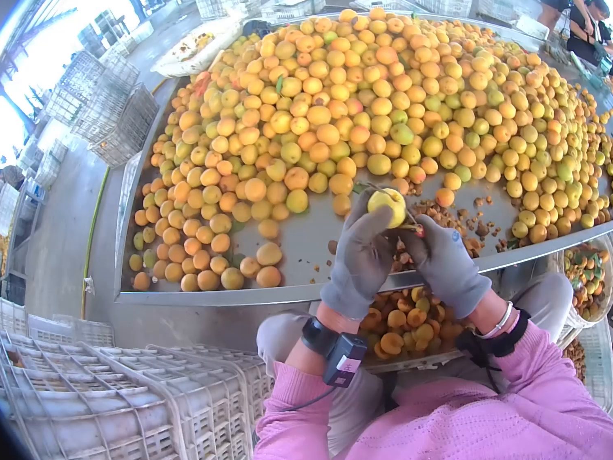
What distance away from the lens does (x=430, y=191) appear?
472 millimetres

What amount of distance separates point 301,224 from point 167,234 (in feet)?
1.00

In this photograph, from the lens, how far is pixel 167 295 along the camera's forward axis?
434 millimetres

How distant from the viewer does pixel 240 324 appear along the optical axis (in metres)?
0.89

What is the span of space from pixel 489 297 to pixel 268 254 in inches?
14.13

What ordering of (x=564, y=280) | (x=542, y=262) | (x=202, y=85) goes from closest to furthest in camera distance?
(x=564, y=280) → (x=542, y=262) → (x=202, y=85)

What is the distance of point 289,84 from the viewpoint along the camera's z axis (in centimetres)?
46.0

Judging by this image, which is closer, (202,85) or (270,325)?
(270,325)

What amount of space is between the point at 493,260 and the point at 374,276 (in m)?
0.26

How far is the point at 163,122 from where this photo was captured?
0.68m

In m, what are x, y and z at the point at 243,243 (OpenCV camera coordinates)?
(-0.128, 0.028, 0.497)

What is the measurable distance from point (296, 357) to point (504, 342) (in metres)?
0.29

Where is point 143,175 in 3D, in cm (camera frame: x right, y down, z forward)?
(-48.0, -15.5, 60.8)

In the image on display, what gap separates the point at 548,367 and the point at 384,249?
0.30m

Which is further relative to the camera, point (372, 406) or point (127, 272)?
point (127, 272)

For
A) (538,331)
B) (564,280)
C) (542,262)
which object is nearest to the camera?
(538,331)

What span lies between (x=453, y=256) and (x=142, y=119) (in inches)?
73.62

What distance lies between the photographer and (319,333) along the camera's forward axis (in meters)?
0.28

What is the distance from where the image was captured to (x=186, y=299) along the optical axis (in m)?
0.42

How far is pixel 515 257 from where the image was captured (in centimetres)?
34.1

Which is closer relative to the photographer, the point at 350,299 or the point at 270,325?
the point at 350,299

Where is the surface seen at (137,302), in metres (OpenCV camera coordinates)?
(-0.380, 0.158, 0.446)

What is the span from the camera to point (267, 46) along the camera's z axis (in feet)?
1.49
